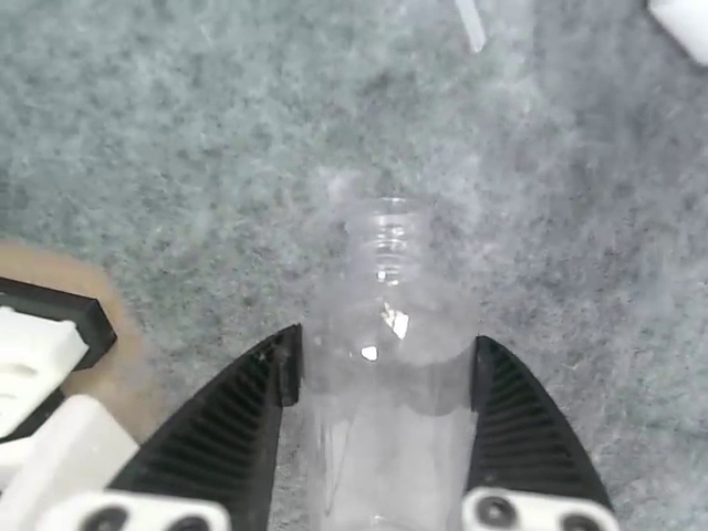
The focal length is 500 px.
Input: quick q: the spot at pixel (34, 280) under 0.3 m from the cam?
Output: yes
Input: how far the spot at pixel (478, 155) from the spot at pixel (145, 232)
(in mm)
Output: 92 mm
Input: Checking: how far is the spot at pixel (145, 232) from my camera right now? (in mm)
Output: 136 mm
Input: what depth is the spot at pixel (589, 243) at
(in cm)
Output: 14.0 cm
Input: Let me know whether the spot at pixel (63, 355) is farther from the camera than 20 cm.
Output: no
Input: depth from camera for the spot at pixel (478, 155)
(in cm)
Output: 13.1 cm
